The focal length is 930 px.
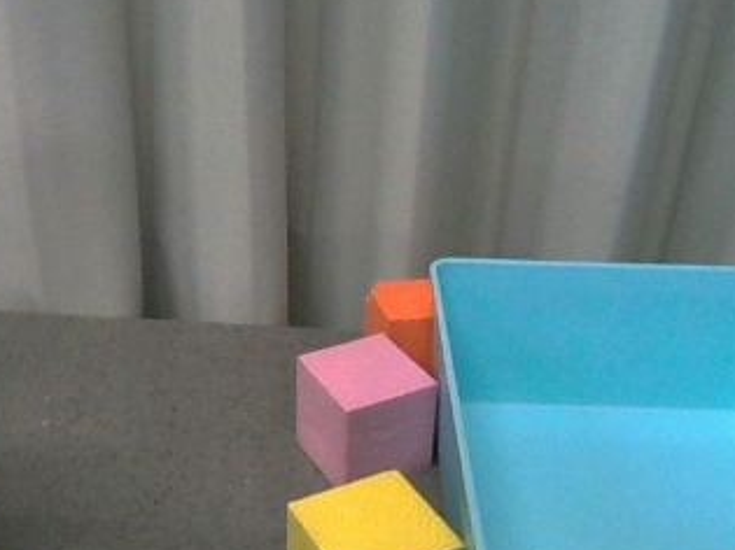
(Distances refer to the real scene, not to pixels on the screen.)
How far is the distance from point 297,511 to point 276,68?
12.72 inches

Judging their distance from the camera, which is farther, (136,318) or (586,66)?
(136,318)

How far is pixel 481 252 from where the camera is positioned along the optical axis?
74.9 cm

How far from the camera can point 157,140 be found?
0.67 m

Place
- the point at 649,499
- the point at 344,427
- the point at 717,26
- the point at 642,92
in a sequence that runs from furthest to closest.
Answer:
the point at 717,26, the point at 642,92, the point at 649,499, the point at 344,427

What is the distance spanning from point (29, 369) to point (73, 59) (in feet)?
0.70

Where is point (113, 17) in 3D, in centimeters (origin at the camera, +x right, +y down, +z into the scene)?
(-16.8, -17.0, 60.8)

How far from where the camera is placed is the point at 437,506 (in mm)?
516

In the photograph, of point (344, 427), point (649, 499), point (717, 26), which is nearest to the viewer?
point (344, 427)

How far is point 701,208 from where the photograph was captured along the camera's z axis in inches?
29.14

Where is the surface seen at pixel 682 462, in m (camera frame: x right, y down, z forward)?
(0.185, 0.112, 0.566)

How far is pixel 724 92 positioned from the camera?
698mm

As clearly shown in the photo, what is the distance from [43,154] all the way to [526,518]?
39.2 cm

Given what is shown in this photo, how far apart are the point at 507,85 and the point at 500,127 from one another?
3.1cm

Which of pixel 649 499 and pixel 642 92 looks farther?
pixel 642 92

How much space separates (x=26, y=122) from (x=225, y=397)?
228 millimetres

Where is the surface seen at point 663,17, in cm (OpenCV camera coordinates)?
(18.2, -16.0, 61.0)

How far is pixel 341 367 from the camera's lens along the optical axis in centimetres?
52.7

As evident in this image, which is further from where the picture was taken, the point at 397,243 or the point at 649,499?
the point at 397,243

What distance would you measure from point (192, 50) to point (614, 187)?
30.3cm

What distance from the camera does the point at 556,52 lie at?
66.6 cm

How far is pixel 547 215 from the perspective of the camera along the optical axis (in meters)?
0.71

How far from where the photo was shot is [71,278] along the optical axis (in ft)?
2.21
